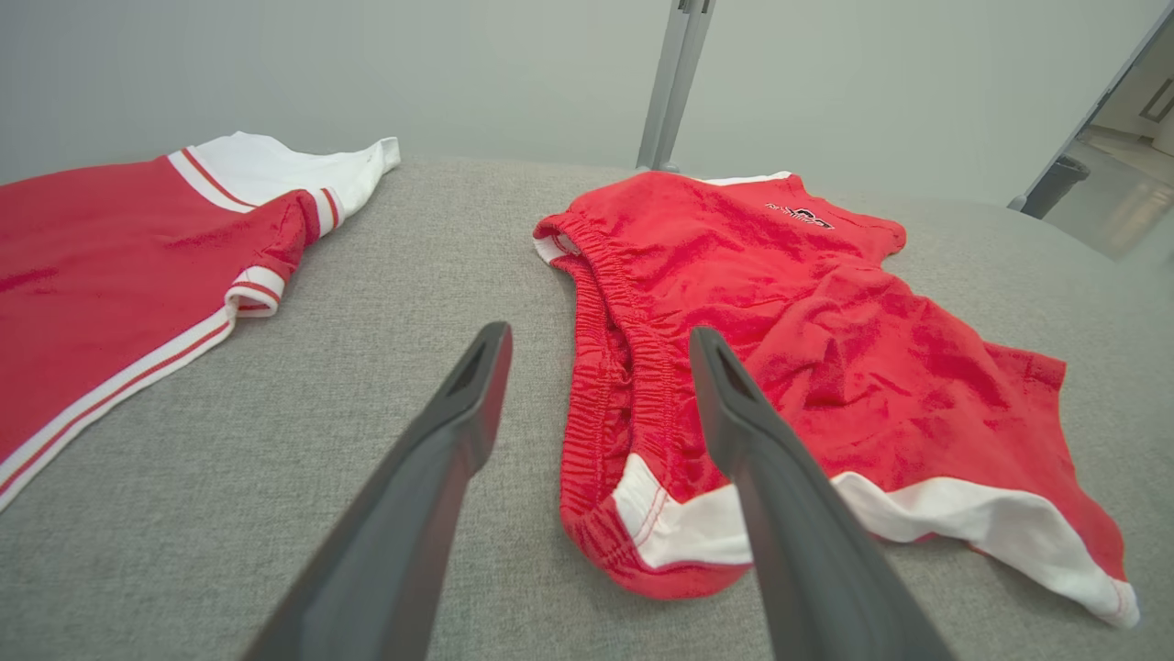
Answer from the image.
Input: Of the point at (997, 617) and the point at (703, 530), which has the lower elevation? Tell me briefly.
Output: It's the point at (997, 617).
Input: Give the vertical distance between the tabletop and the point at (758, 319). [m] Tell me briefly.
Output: It's 0.015 metres up.
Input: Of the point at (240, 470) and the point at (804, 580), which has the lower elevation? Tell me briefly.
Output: The point at (240, 470) is lower.
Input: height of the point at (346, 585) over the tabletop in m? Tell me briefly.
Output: It's 0.103 metres up.
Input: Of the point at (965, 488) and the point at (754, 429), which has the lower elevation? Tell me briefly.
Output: The point at (965, 488) is lower.
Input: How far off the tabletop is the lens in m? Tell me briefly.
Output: The camera is at 0.166 metres.
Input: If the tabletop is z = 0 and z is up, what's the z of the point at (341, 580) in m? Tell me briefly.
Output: Its height is 0.103 metres.
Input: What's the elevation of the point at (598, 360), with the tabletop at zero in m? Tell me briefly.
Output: Its height is 0.019 metres.
